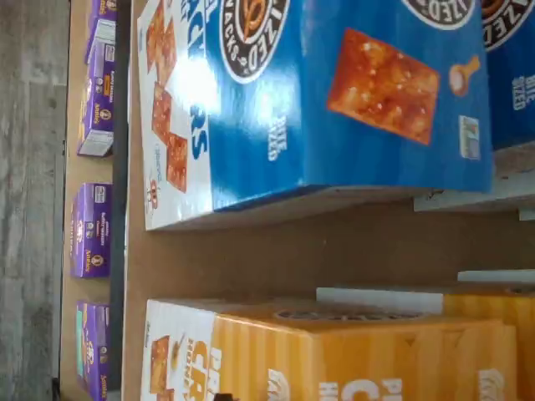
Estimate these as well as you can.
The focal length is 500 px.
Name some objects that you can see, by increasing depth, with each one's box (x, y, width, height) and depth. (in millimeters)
1. blue pretzel snack box: [136, 0, 356, 229]; 154 mm
2. yellow pretzel snack box: [141, 300, 375, 101]; 216 mm
3. yellow pretzel snack box: [317, 283, 218, 118]; 221 mm
4. blue pretzel snack box: [482, 0, 53, 173]; 222 mm
5. purple cracker box: [70, 183, 42, 95]; 746 mm
6. purple cracker box: [76, 302, 34, 99]; 757 mm
7. purple cracker box: [77, 43, 38, 113]; 784 mm
8. purple cracker box: [84, 0, 33, 63]; 790 mm

